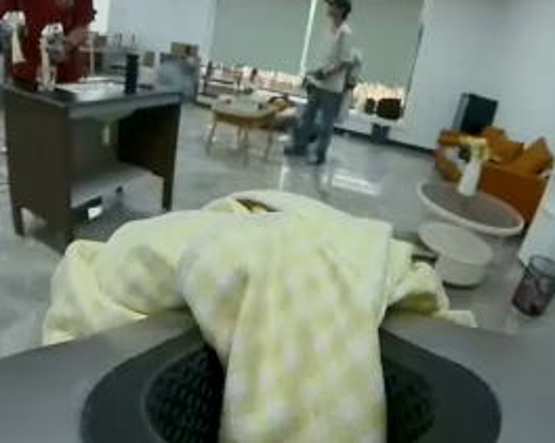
**Depth estimate for pixel (110, 194), please. Use feet. Round it.**
roughly 6 feet

**Depth estimate for pixel (286, 175), please. Use feet. Round it.**
roughly 9 feet

**Depth estimate for pixel (22, 162), please. Use feet. Round it.**
roughly 4 feet

**Depth estimate for pixel (72, 225), please. Use feet. Round it.**
roughly 4 feet

**Depth estimate for pixel (398, 200), please. Use feet. Round it.**
roughly 9 feet

